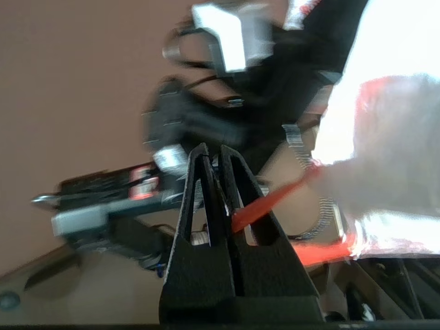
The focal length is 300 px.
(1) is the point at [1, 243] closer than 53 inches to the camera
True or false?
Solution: True
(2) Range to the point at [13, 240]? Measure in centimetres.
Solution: 74 centimetres
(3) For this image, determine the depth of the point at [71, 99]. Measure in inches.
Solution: 28 inches
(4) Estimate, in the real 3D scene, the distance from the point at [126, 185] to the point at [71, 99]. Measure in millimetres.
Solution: 508 millimetres
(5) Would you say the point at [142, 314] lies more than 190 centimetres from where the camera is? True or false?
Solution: False
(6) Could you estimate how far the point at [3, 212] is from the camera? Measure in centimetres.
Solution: 71 centimetres
